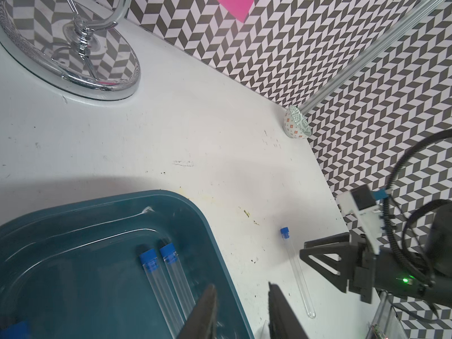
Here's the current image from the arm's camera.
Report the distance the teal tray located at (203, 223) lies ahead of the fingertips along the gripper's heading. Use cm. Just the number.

10.5

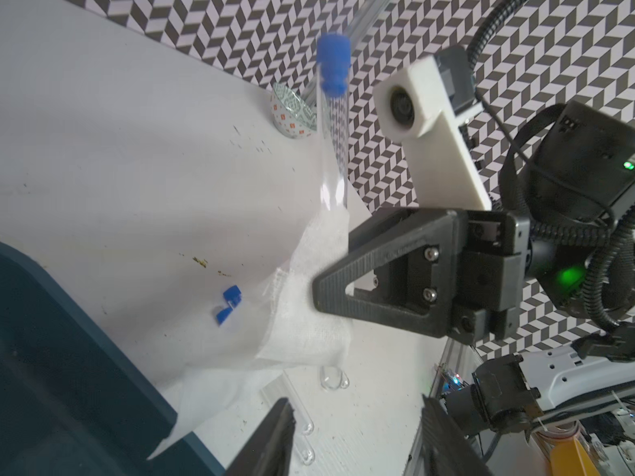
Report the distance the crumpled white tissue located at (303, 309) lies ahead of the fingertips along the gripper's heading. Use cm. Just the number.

4.0

